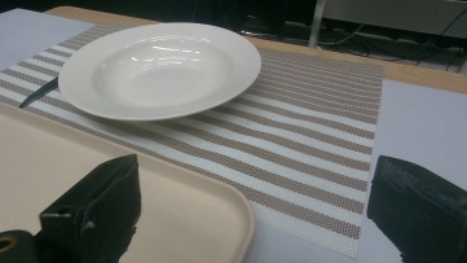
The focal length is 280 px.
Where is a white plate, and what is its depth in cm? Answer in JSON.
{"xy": [158, 69], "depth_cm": 34.6}
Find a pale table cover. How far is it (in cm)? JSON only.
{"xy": [431, 122], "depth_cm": 28.1}
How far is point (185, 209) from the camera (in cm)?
20.8
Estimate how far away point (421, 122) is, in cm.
28.1
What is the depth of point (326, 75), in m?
0.347
